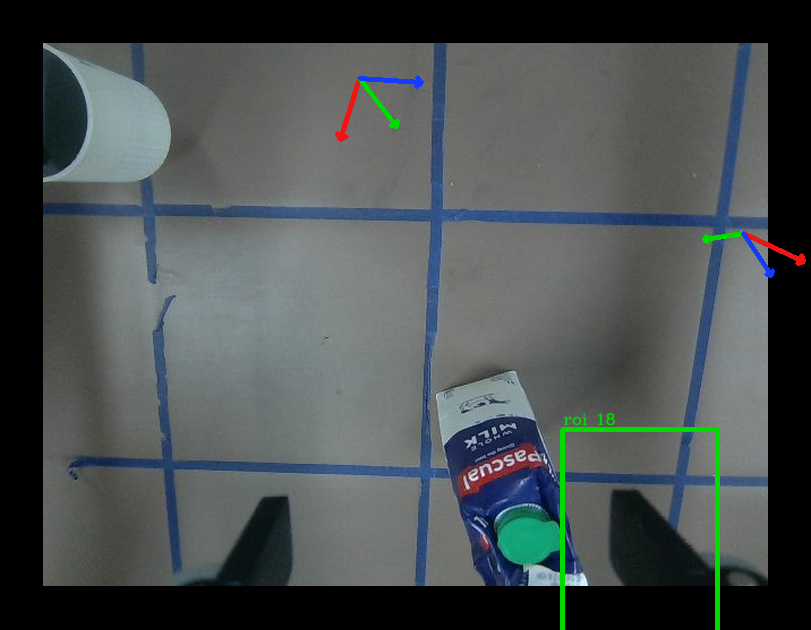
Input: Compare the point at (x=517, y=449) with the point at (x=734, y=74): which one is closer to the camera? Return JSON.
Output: {"result": "point at (x=517, y=449)"}
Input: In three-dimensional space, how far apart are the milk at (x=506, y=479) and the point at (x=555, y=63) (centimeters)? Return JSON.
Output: {"result_cm": 31.5}
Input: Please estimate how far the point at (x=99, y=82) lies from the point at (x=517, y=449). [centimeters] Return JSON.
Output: {"result_cm": 34.0}
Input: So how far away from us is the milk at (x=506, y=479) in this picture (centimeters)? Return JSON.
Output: {"result_cm": 30.4}
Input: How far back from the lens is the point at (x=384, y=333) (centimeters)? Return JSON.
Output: {"result_cm": 46.4}
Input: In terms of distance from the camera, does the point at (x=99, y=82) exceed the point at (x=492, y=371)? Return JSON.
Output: {"result": false}
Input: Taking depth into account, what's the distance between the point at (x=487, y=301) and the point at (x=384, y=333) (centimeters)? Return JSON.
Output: {"result_cm": 9.4}
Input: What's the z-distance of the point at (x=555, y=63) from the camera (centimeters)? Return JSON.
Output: {"result_cm": 41.0}
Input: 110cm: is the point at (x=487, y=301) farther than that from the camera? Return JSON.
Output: {"result": false}
